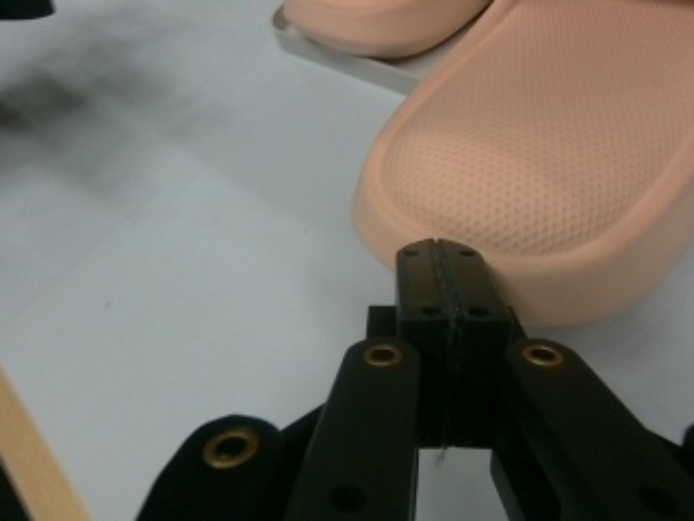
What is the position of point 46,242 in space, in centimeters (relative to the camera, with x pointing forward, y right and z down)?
(21.9, -13.2, -0.8)

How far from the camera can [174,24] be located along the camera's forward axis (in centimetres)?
30.5

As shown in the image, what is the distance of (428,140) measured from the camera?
5.47 inches

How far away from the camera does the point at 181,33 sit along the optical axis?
0.297 meters

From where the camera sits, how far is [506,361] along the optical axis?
0.070 m

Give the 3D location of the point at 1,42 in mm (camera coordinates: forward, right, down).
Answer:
(357, -245, -156)

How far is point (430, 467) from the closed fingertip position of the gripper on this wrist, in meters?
0.047

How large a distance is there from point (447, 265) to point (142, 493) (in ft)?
0.382

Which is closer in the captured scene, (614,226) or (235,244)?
(614,226)

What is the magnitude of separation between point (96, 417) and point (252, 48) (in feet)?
0.656

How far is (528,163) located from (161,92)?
0.219 metres

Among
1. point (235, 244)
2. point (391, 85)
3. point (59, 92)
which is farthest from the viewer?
point (59, 92)

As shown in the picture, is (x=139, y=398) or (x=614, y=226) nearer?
(x=614, y=226)

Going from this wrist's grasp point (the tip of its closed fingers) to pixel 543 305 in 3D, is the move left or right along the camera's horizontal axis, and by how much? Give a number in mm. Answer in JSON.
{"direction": "right", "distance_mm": 23}

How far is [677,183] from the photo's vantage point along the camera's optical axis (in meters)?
0.093

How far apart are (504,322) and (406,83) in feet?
0.515

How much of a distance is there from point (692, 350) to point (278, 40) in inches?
9.27

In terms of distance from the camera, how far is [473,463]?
119mm

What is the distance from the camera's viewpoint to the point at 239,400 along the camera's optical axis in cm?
15.1

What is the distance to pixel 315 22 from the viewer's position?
0.691 feet

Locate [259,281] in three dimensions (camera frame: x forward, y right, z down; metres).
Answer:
(0.175, -0.031, 0.007)

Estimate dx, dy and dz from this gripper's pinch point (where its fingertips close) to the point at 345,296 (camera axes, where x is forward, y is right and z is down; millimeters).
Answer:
(50, -19, 6)

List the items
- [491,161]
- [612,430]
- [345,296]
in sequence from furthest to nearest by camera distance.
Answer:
[345,296], [491,161], [612,430]

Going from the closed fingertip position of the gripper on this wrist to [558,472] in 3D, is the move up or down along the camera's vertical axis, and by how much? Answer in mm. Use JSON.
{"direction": "down", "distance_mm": 18}

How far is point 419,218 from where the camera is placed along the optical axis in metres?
0.123

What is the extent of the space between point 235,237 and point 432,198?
95 mm
